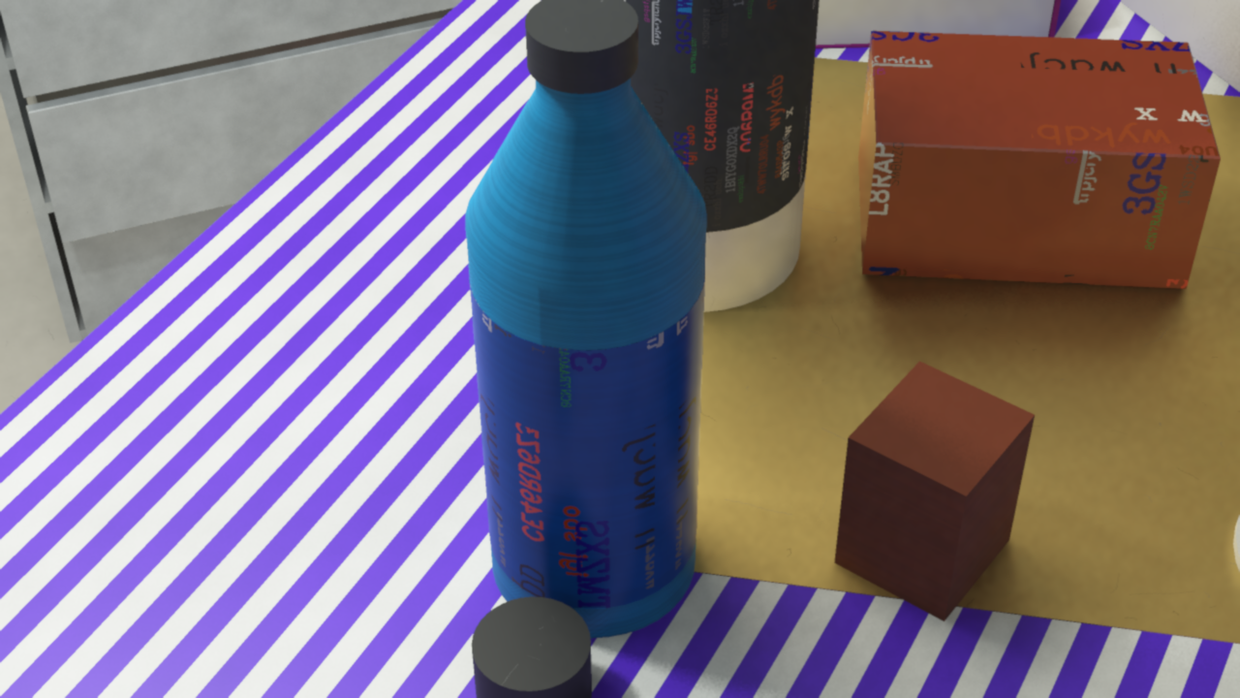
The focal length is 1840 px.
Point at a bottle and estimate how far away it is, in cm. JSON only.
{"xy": [589, 333], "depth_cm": 51.5}
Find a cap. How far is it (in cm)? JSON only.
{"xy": [532, 651], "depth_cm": 56.9}
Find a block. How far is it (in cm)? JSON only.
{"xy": [931, 489], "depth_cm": 57.7}
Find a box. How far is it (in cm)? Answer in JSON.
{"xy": [1034, 159], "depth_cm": 69.7}
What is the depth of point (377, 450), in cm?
67.0
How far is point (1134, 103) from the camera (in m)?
0.716
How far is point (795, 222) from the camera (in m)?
0.727
